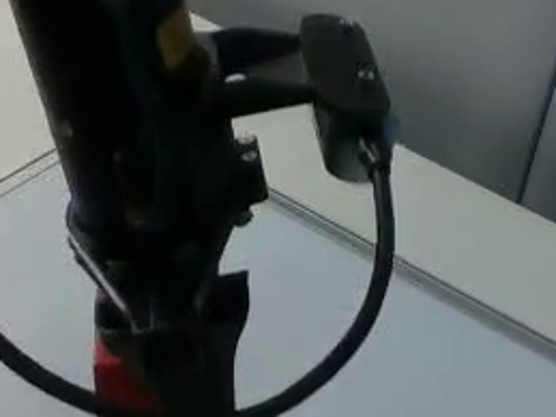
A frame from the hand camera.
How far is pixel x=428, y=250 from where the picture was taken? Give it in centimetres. 79.8 centimetres
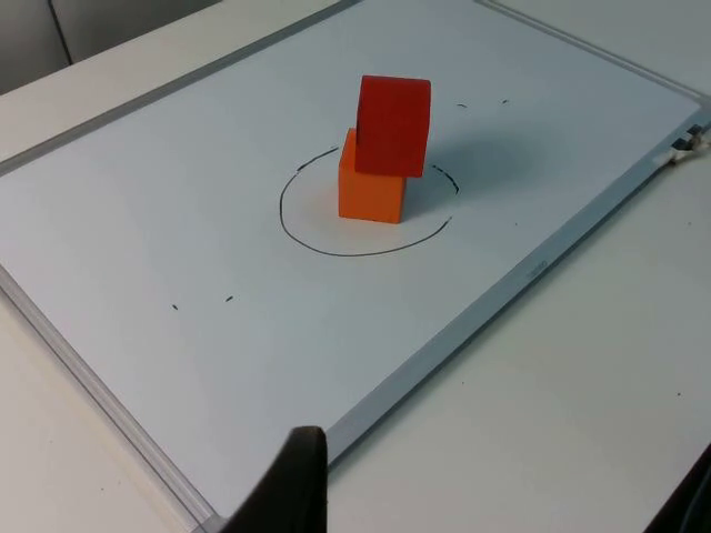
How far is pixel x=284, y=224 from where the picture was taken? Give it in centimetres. 53.1 centimetres
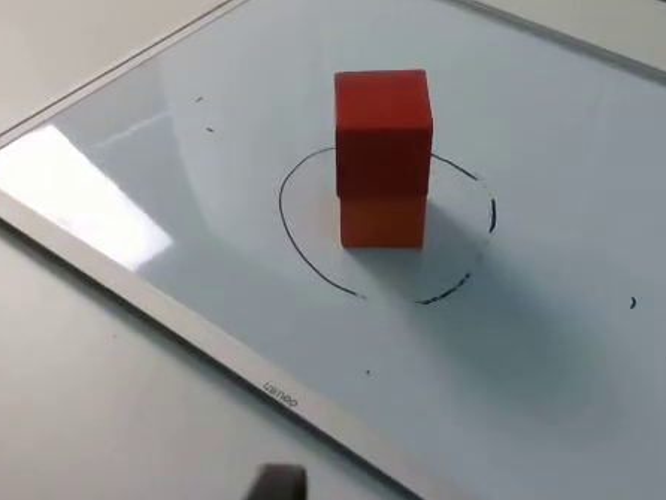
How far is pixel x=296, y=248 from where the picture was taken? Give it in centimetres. 54.0 centimetres
